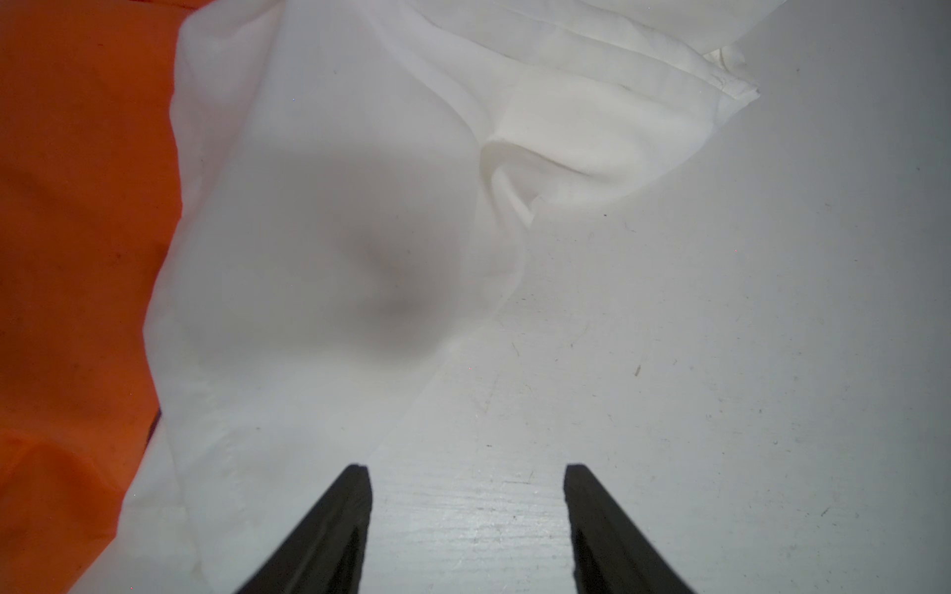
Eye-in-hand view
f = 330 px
Does reaching the white shorts at (334, 206) mean moving the hand left or right?
A) left B) right

A)

Ignoring left-right and up-down, how far ahead of the fingers along the gripper's pointing direction is the orange shorts at (77, 206)?
A) 0.04 metres B) 0.02 metres C) 0.01 metres D) 0.09 metres

D)

In the direction the fingers point, how far is the white shorts at (334, 206) ahead of the jaws?
A) 0.08 metres B) 0.05 metres

A)

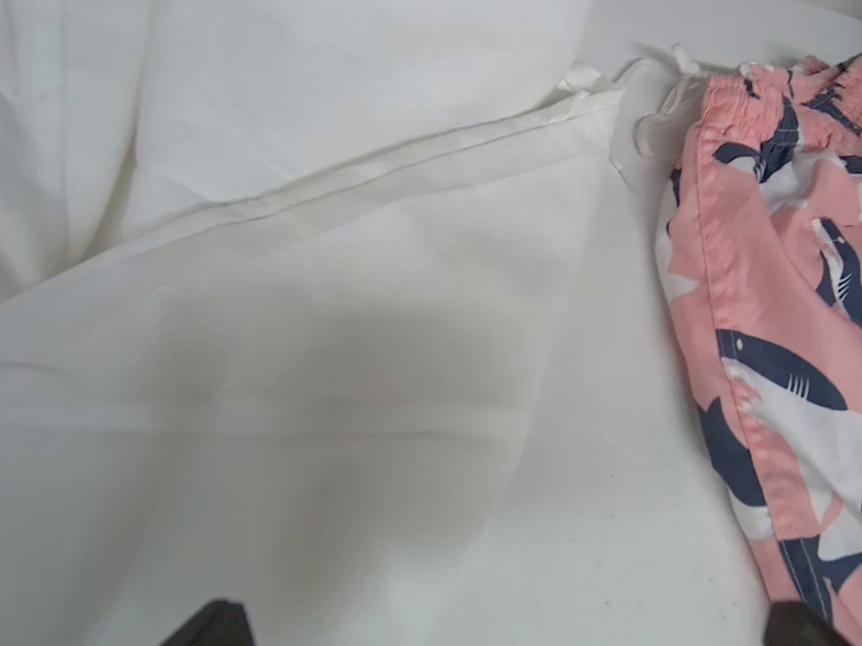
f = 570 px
Does reaching the waistband at (795, 83) mean moving the hand left or right?
A) right B) left

A)

Ignoring left-right and up-down, how far ahead of the fingers along the gripper's pointing direction is the white shorts at (283, 72)?
A) 0.17 metres B) 0.27 metres C) 0.42 metres

A)

In the direction the fingers point, how far is the waistband at (795, 83) ahead of the jaws?
A) 0.53 metres B) 0.30 metres C) 0.95 metres D) 0.17 metres

B)

